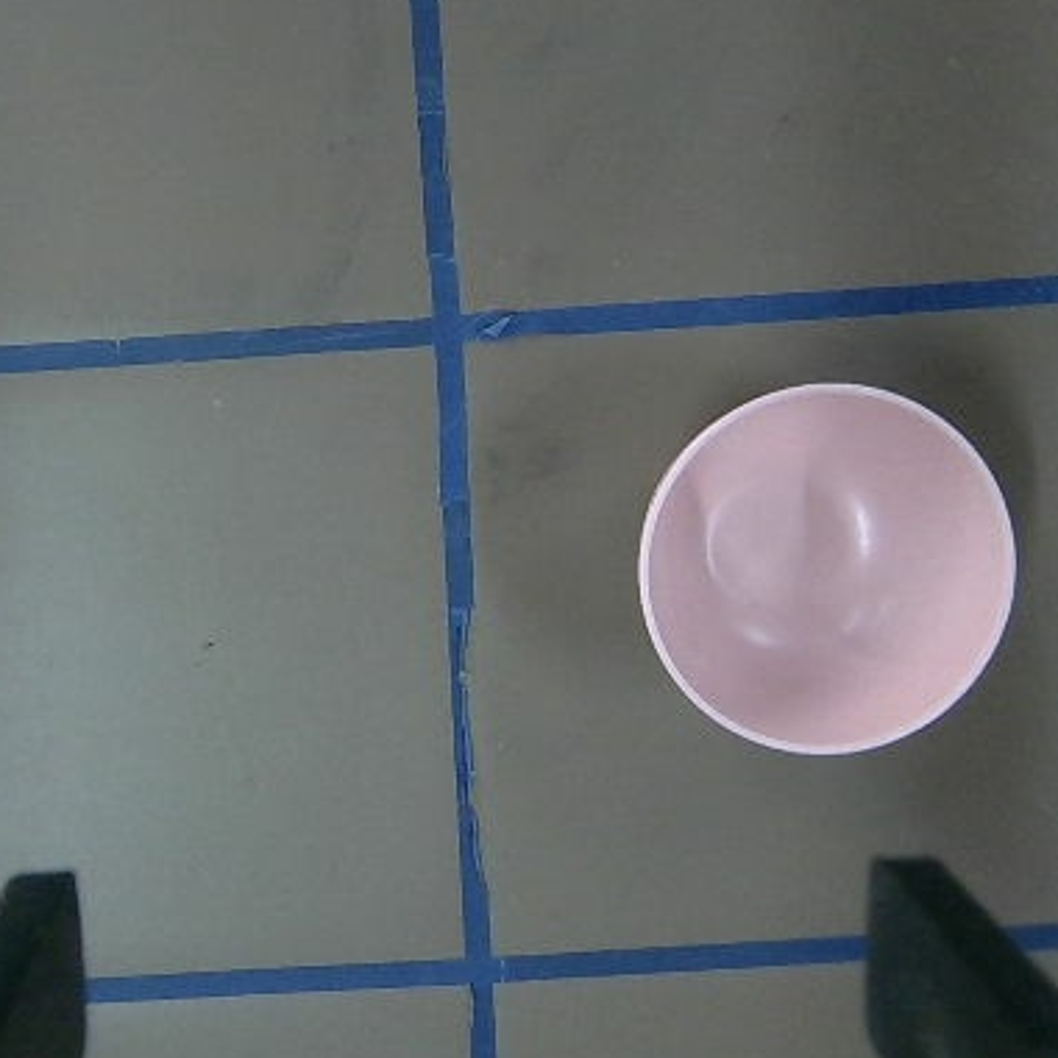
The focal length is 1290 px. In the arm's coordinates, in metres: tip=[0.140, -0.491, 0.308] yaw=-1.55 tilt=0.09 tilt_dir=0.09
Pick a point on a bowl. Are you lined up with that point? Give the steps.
Bowl: pixel (828, 566)
Spot straight below the gripper: (418, 578)
Offset right in the image ≈ 0.145 m
Offset up in the image ≈ 0.001 m
Image right, in the arm's axes = (cos(yaw), sin(yaw)) = (cos(-1.55), sin(-1.55)) = (0.021, -1.000)
Image up, in the arm's axes = (-sin(yaw), cos(yaw)) = (1.000, 0.021)
Move = offset right * image right + offset up * image up = 0.145 * (0.021, -1.000) + 0.001 * (1.000, 0.021) = (0.004, -0.145) m
Goal = tip + move = (0.140, -0.491) + (0.004, -0.145) = (0.144, -0.636) m
Length of the move = sqrt(0.004^2 + (-0.145)^2) = 0.145 m
Lined up (within 0.02 m)? 0.145 >= 0.02, so no
